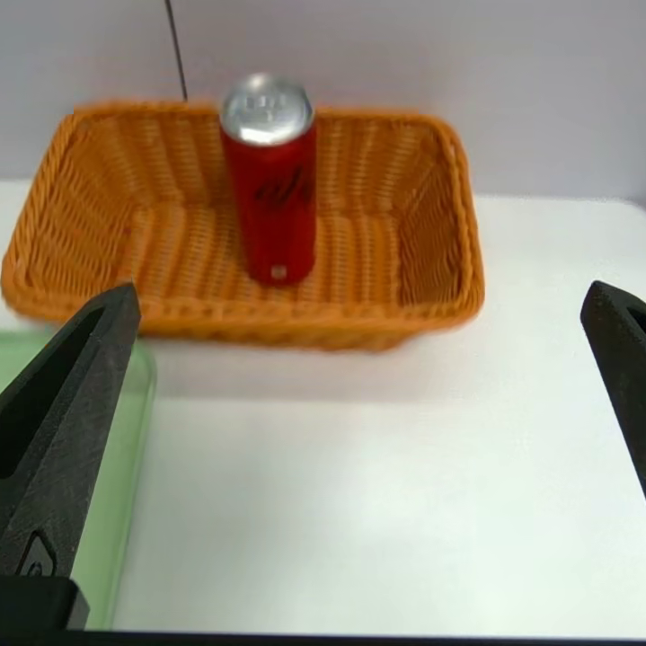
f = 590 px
- Please work out how wide the silver lid at <265, 112> is. Give it in centimetres. Format: JSON
- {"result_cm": 5.0}
- Which of the silver lid at <265, 112> and the orange basket at <129, 208> is at the front, depth-wise? Format: JSON
- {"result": "silver lid"}
- Judging from the image, how far is the orange basket at <129, 208> from the silver lid at <265, 112> in centimetres? Format: JSON
- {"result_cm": 20.3}
